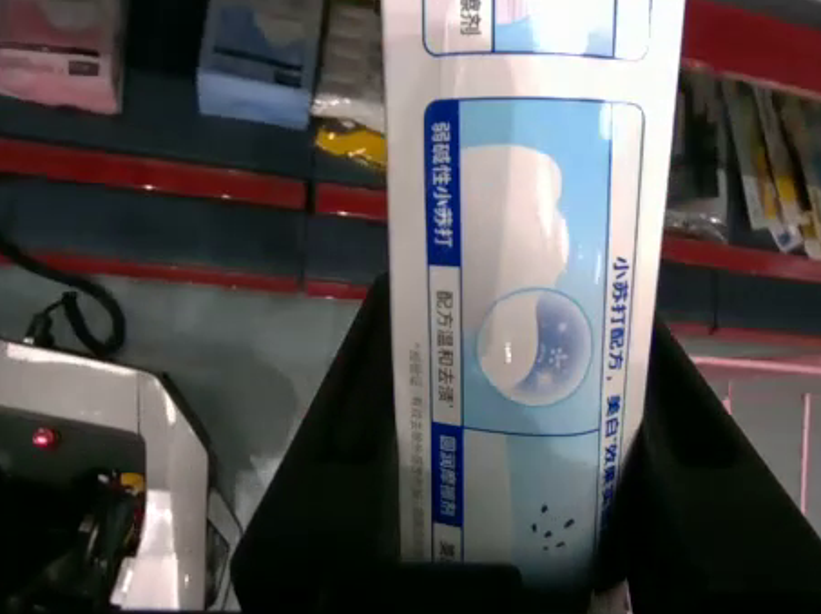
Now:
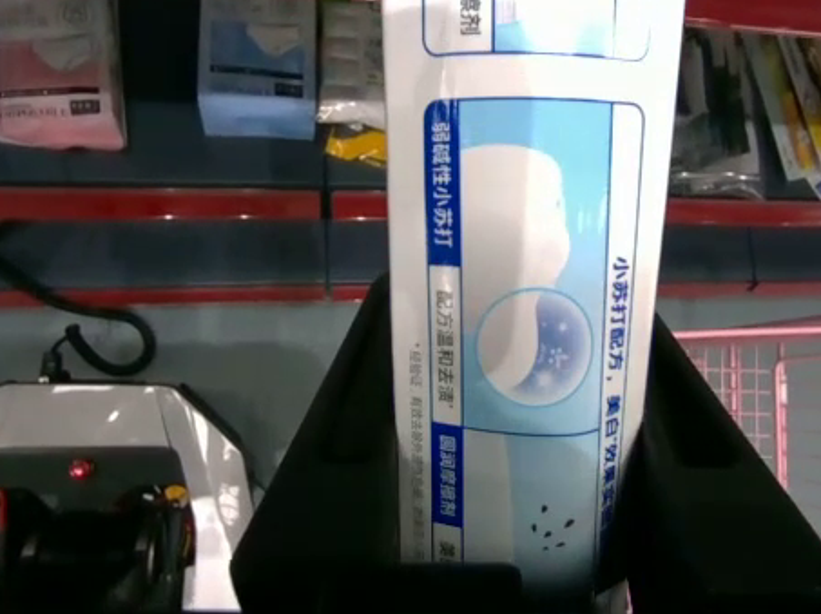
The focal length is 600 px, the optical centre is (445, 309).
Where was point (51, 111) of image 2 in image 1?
[48, 68]
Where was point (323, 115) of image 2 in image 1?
[318, 108]
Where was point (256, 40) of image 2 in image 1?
[261, 28]
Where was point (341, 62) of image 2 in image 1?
[342, 60]
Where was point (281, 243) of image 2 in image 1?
[260, 232]
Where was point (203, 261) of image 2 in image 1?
[180, 240]
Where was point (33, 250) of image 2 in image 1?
[7, 208]
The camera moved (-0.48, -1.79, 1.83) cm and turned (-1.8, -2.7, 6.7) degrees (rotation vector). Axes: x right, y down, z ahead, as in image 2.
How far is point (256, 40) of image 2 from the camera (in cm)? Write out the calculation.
Match in image 1: (261, 28)
Lens distortion: small
Without the rotation = (261, 28) rotated by (1.8, 2.7, -6.7) degrees = (257, 31)
Shift in y = 31 − 40 = -9 px, too small to triangulate
Estimated depth ≈ 63.7 cm
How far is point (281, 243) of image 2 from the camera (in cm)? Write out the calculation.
Match in image 1: (260, 232)
Lens distortion: small
Without the rotation = (260, 232) rotated by (1.8, 2.7, -6.7) degrees = (281, 234)
Shift in y = 234 − 243 = -9 px, too small to triangulate
Estimated depth ≈ 107.3 cm
